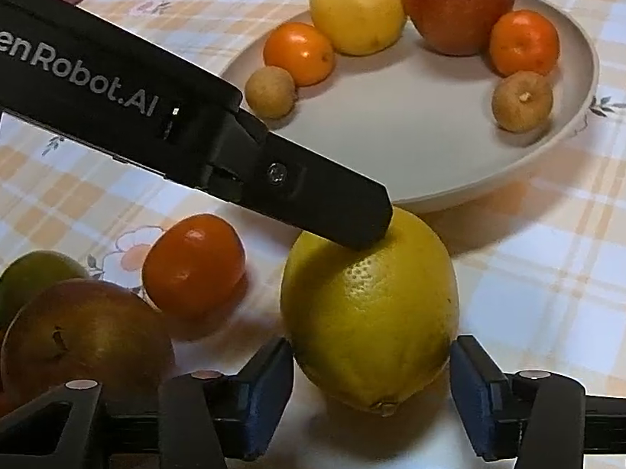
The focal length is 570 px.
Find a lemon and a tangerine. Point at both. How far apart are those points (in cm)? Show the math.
Lemon: at (370, 308), depth ≈ 13.0 cm
Tangerine: at (192, 266), depth ≈ 20.5 cm
Difference in the image plane ≈ 6.6 cm
Depth difference = 20.5 − 13.0 = 7.5 cm
Distance = √(difference in the image plane² + depth difference²) = √(6.6² + 7.5²) = 10.0 cm
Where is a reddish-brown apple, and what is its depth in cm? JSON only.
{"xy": [85, 350], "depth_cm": 15.4}
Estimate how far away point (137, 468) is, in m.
0.170
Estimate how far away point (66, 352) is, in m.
0.154
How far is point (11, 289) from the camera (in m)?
0.192
